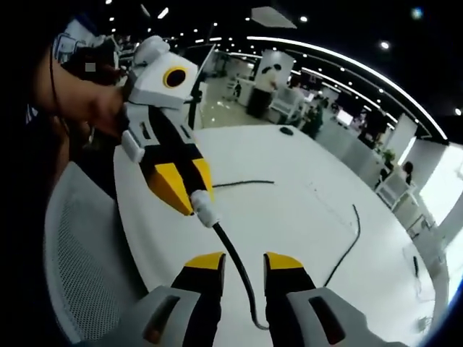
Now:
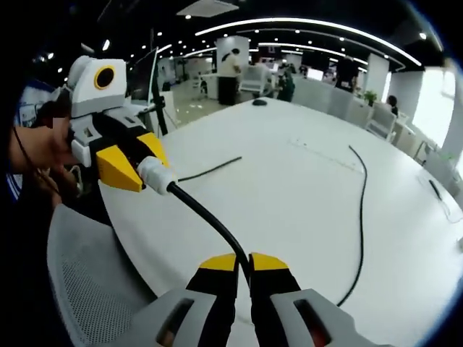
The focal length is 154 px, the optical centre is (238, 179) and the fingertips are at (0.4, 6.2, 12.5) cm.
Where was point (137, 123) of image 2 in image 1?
[193, 139]
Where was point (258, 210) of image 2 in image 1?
[259, 236]
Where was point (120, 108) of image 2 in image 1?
[177, 111]
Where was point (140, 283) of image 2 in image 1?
[131, 265]
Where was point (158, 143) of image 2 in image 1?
[207, 171]
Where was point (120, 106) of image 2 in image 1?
[177, 109]
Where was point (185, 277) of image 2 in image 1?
[175, 274]
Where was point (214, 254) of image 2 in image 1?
[202, 253]
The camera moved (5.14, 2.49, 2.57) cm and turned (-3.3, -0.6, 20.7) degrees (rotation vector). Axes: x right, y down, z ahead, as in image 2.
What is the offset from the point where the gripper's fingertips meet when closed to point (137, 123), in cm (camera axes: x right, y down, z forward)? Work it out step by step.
In image 1: (193, 139)
Lens distortion: too large to triangulate
Estimated depth: about 13.6 cm
Right of the camera: about -11.4 cm
Down from the camera: about -6.3 cm
Offset = (right, down, depth) - fingertips = (-11.4, -6.3, 13.6) - (0.4, 6.2, 12.5) = (-11.8, -12.5, 1.1) cm
Is that point where the fingertips would close? no
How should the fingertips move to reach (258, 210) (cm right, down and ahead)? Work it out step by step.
In image 1: (259, 236)
Lens distortion: too large to triangulate
Estimated depth: about 31.0 cm
Right of the camera: about 4.1 cm
Down from the camera: about 6.5 cm
Offset = (right, down, depth) - fingertips = (4.1, 6.5, 31.0) - (0.4, 6.2, 12.5) = (3.7, 0.3, 18.5) cm
Is that point where the fingertips would close? no
